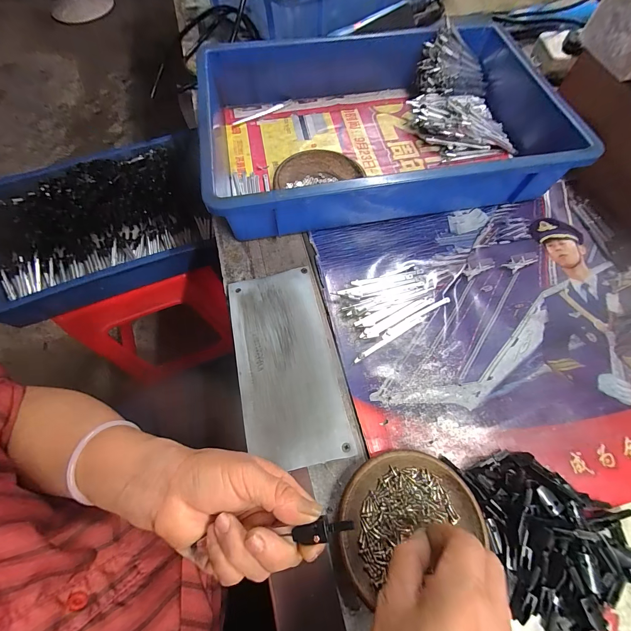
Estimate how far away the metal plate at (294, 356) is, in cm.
30.1
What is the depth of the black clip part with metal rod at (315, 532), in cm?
19.6
